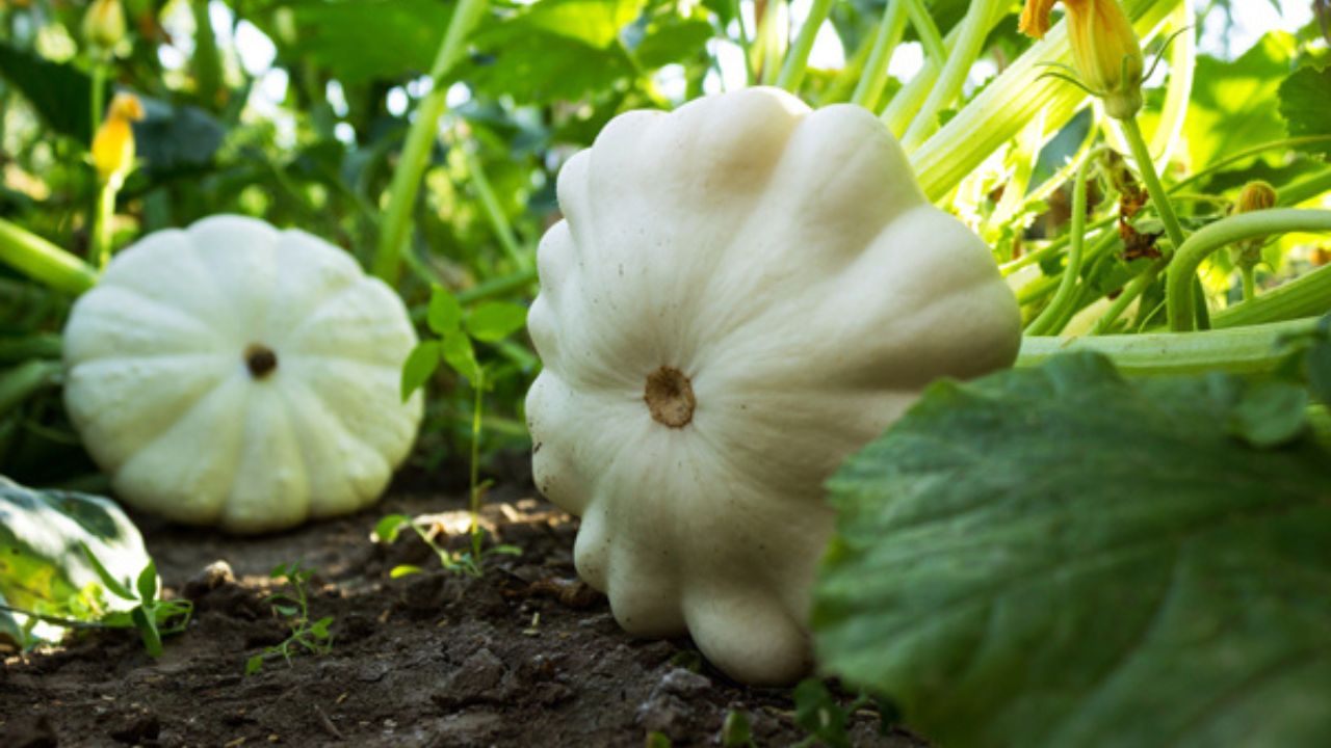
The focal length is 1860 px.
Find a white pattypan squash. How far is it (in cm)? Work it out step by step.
Pixel: (739, 355)
Edges: (655, 635), (811, 112)
Apparent size = √((811 - 655)² + (635 - 112)²) = 546 px
Physical size ≈ 18.5 cm
Distance from the camera = focal length × physical size / apparent size = 1860 × 18.5 / 546 = 63.0 cm
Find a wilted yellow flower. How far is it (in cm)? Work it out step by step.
Pixel: (116, 137)
Edges: (105, 180), (128, 94)
Apparent size = √((128 - 105)² + (180 - 94)²) = 89 px
Physical size ≈ 5.2 cm
Distance from the camera = focal length × physical size / apparent size = 1860 × 5.2 / 89 = 108.7 cm
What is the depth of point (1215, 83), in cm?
88.4
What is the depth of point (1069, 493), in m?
0.49
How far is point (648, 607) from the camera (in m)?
0.66
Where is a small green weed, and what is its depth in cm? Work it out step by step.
Pixel: (295, 620)
Edges: (288, 664), (299, 562)
Apparent size = √((299 - 288)² + (664 - 562)²) = 103 px
Physical size ≈ 4.0 cm
Distance from the camera = focal length × physical size / apparent size = 1860 × 4.0 / 103 = 72.2 cm
